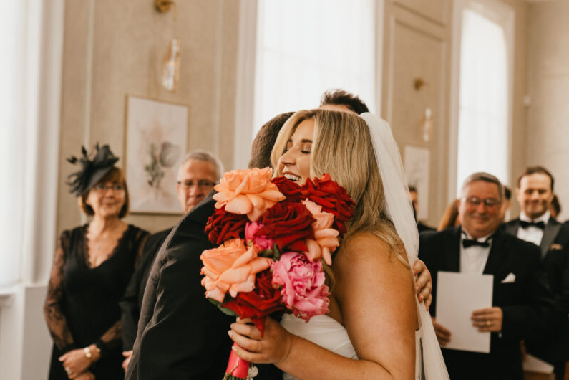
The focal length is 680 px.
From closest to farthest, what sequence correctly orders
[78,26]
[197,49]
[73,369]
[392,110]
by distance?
[73,369], [78,26], [197,49], [392,110]

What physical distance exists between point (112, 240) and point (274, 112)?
104 inches

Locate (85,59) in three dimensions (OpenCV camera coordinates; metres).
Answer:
(-1.28, -0.84, 4.36)

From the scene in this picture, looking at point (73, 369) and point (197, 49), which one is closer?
point (73, 369)

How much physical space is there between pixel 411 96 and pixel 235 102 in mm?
3134

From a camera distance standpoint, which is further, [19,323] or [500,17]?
[500,17]

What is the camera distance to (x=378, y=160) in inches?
77.4

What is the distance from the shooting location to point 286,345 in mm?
1630

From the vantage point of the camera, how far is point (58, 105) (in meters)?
4.15

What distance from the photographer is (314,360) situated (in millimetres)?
1668

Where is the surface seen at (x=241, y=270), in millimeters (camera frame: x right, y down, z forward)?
(-92, 172, 1445)

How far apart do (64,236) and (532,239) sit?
347 centimetres

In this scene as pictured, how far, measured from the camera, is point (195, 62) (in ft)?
17.0

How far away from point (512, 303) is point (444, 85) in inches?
218

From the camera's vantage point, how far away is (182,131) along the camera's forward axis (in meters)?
5.03

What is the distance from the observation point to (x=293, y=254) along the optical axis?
1489mm

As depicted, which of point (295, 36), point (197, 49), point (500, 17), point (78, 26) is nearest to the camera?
point (78, 26)

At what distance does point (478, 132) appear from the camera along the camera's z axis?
31.1 feet

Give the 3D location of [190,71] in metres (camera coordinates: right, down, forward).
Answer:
(-0.71, -0.89, 5.14)

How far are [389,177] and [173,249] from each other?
26.4 inches

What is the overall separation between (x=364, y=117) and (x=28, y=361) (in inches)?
112

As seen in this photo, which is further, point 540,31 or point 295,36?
point 540,31

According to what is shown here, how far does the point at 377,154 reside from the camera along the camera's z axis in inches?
77.2
